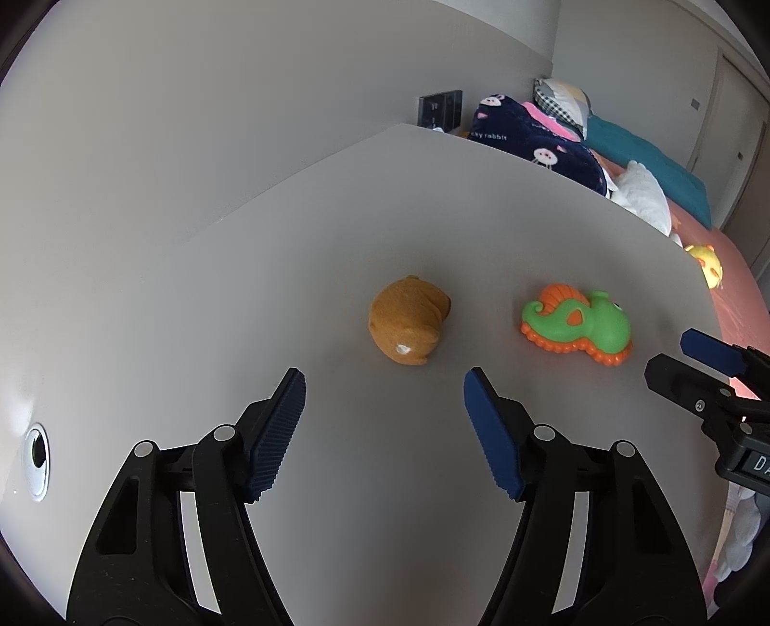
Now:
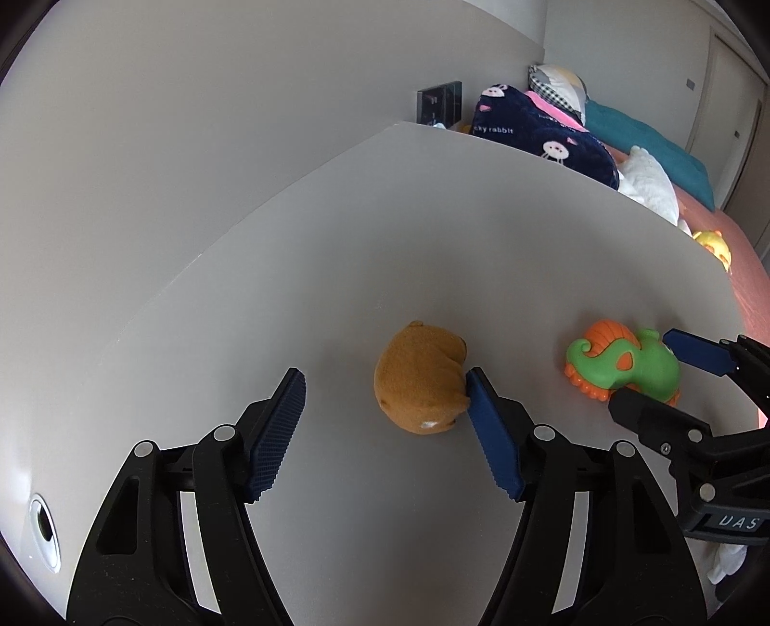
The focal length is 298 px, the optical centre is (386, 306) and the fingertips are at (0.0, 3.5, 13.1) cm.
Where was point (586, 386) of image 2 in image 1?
[541, 341]
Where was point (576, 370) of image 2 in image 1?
[531, 327]
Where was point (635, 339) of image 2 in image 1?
[584, 299]
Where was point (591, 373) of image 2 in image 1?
[544, 329]
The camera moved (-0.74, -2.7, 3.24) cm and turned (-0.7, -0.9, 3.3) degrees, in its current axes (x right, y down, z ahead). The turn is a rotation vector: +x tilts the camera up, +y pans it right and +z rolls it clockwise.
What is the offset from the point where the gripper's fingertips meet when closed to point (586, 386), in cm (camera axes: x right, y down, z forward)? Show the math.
Match in image 1: (541, 341)
Lens distortion: too large to triangulate
Depth by eye: about 11.3 cm
Right of the camera: about 9.4 cm
Down from the camera: about 3.8 cm
From the fingertips = (right, down, depth) - fingertips = (9.4, 3.8, 11.3) - (0.0, 3.5, 13.1) = (9.4, 0.3, -1.8) cm
Would closing now pinch that exact spot? no
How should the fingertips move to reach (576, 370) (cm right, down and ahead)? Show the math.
Match in image 1: (531, 327)
Lens distortion: too large to triangulate
Depth by eye: about 11.7 cm
Right of the camera: about 8.9 cm
Down from the camera: about 3.0 cm
From the fingertips = (right, down, depth) - fingertips = (8.9, 3.0, 11.7) - (0.0, 3.5, 13.1) = (8.9, -0.5, -1.4) cm
Would closing now pinch that exact spot? no
